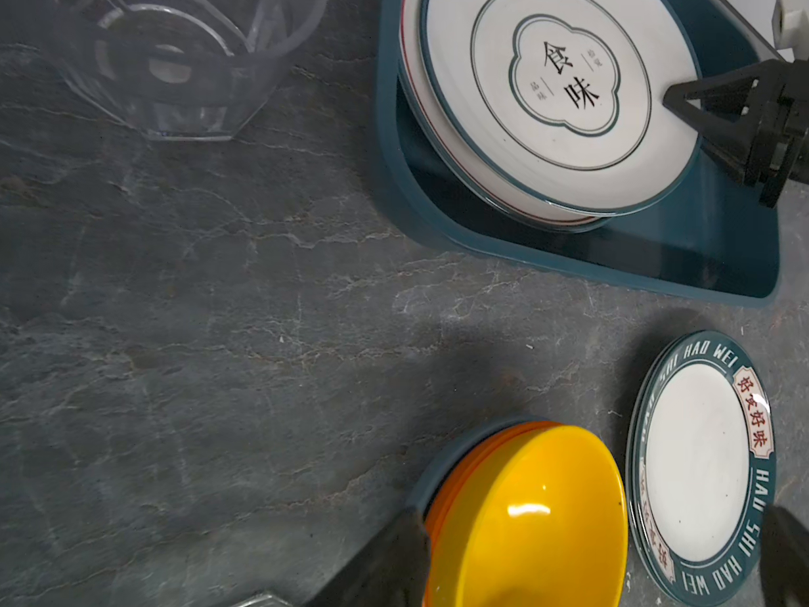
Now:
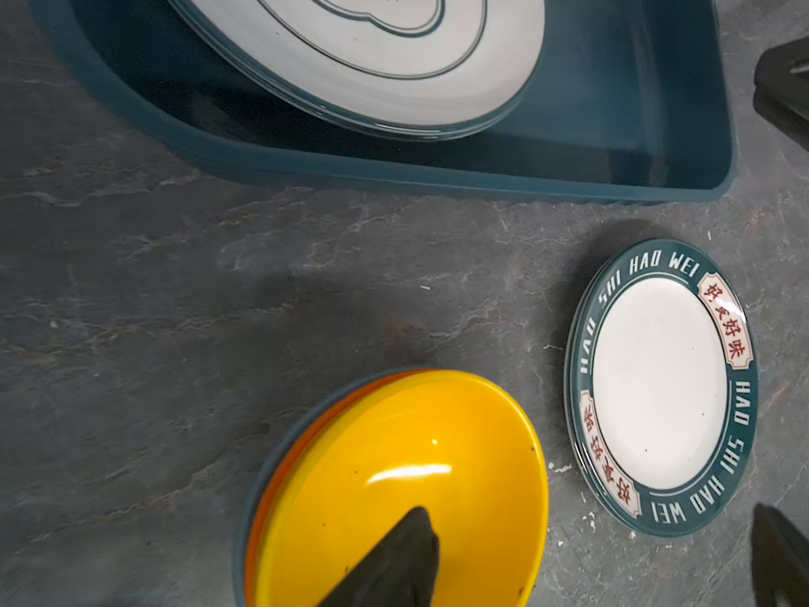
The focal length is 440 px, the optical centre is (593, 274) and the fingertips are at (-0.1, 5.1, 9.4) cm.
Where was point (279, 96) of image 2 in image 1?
[465, 182]
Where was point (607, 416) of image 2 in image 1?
[654, 484]
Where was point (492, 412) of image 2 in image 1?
[595, 466]
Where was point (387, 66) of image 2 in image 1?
[566, 159]
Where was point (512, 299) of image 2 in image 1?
[589, 366]
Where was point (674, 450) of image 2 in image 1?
[702, 525]
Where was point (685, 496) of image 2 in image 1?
[708, 570]
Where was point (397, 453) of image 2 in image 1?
[518, 490]
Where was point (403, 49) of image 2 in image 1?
[581, 146]
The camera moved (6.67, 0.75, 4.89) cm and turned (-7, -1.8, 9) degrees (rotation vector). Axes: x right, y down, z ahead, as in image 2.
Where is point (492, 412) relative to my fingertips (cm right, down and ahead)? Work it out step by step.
Same point in image 1: (595, 466)
Lens distortion: small
Without the rotation = (595, 466) rotated by (7, 1.8, -9) degrees = (633, 402)
Disparity in x = 633 - 492 = 141 px
Pixels from centre = 633 - 593 = 40 px
Depth = (focal length × move right - pixels from centre × move ahead) / disparity = (440 × 6.67 - 40 × 4.89) / 141 = (2934.8 - 195.6) / 141 = 2739.2 / 141 = 19.4 cm
Right of the camera ≈ -4.5 cm
Down from the camera ≈ 5.7 cm
Offset = (right, down, depth) - fingertips = (-4.5, 5.7, 19.4) - (-0.1, 5.1, 9.4) = (-4.4, 0.6, 10.0) cm
Between the fingers? no
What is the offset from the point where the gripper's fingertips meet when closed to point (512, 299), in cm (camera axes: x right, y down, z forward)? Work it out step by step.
Same point in image 1: (589, 366)
Lens distortion: small
Without the rotation = (589, 366) rotated by (7, 1.8, -9) degrees = (613, 310)
Disparity in x = 613 - 512 = 101 px
Pixels from centre = 613 - 593 = 20 px
Depth = (focal length × move right - pixels from centre × move ahead) / disparity = (440 × 6.67 - 20 × 4.89) / 101 = (2934.8 - 97.8) / 101 = 2837 / 101 = 28.1 cm
Right of the camera = (x - centre x) × depth / focal length = (512 - 593) × 28.1 / 440 = -5.2 cm
Down from the camera = (y - centre y) × depth / focal length = (299 - 274) × 28.1 / 440 = 1.6 cm
Offset = (right, down, depth) - fingertips = (-5.2, 1.6, 28.1) - (-0.1, 5.1, 9.4) = (-5.1, -3.5, 18.7) cm
Between the fingers? no
